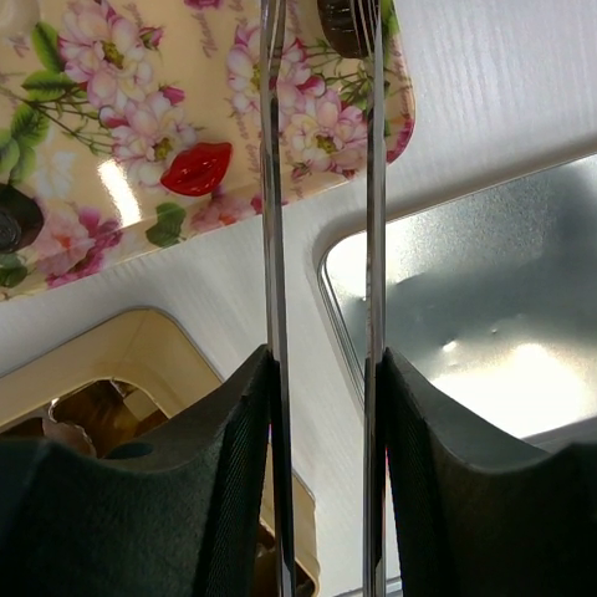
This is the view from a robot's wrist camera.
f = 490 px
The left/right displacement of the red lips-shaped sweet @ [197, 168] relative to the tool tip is two inches to the left.
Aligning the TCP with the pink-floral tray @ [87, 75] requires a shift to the left.
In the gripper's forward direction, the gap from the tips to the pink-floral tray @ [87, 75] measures four inches.
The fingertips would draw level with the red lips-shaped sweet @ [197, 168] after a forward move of four inches.
